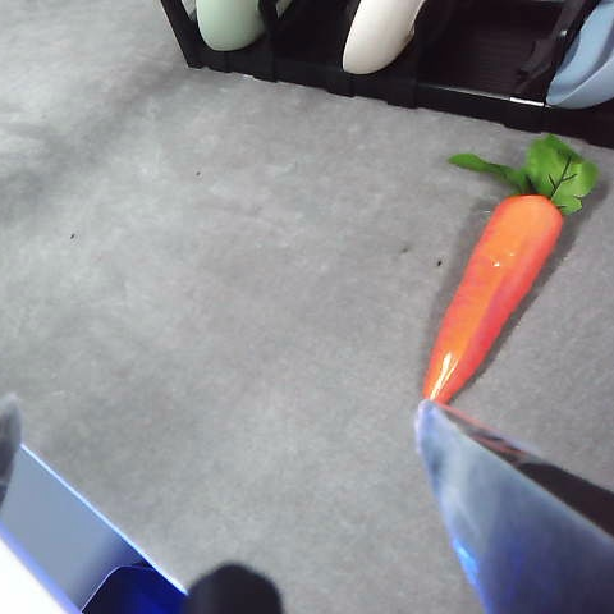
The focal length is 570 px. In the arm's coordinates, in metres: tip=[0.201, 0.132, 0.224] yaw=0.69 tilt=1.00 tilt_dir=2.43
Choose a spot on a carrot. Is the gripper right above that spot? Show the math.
Carrot: at (516, 243)
Going straight down, the gripper lands at: (325, 583)
Gap right in the image ≈ 0.129 m
Gap up in the image ≈ 0.164 m
Image right, in the arm's axes = (cos(yaw), sin(yaw)) = (cos(0.69), sin(0.69)) = (0.771, 0.637)
Image up, in the arm's axes = (-sin(yaw), cos(yaw)) = (-0.637, 0.771)
Move = gap right × image right + gap up × image up = 0.129 × (0.771, 0.637) + 0.164 × (-0.637, 0.771) = (-0.005, 0.209) m
Goal = tip + move = (0.201, 0.132) + (-0.005, 0.209) = (0.196, 0.341) m
Length of the move = √((-0.005)² + 0.209²) = 0.209 m
Lined up (within 0.02 m)? 0.209 ≥ 0.02, so no
